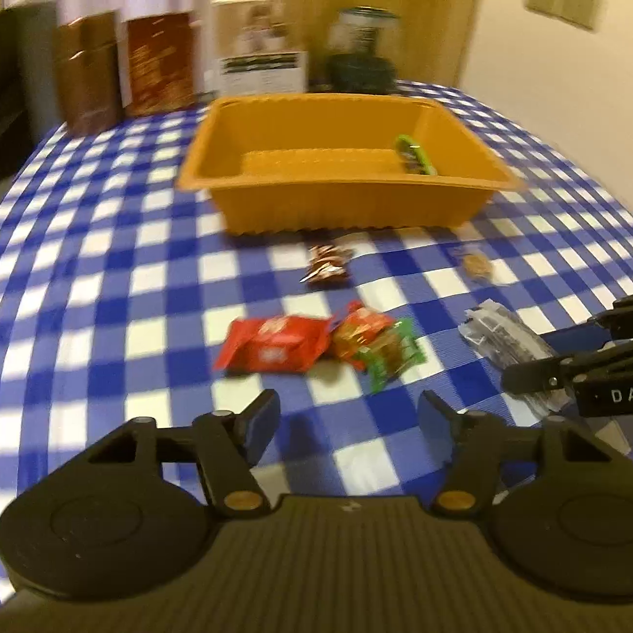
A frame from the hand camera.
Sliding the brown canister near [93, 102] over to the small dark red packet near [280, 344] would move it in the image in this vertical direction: down.
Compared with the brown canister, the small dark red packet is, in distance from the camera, closer.
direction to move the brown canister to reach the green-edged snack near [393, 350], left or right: right
